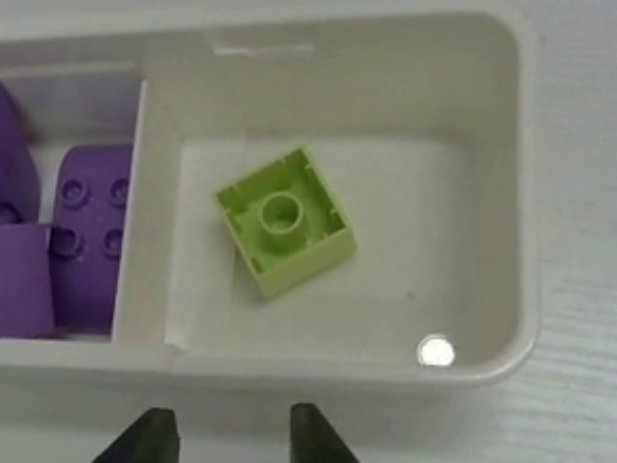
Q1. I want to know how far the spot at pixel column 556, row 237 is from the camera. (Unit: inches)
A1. 10.3

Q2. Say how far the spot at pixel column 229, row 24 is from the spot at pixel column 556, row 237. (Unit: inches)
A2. 4.6

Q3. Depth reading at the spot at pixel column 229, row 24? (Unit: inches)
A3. 8.9

